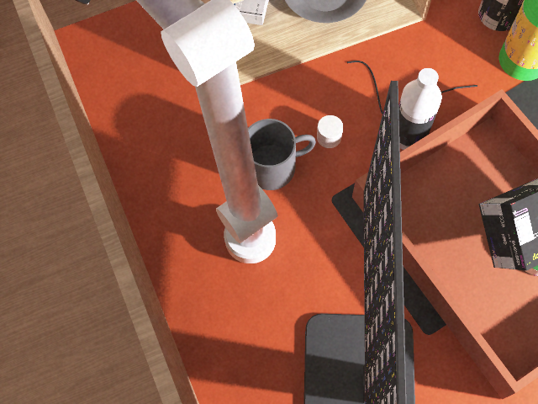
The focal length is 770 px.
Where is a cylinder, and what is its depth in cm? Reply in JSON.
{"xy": [329, 131], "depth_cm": 131.4}
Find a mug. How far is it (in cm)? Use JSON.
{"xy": [275, 151], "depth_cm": 134.4}
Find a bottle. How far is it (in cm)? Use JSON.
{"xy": [419, 108], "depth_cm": 120.6}
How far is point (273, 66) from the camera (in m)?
1.40
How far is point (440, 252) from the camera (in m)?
1.27
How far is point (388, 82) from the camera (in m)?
1.39
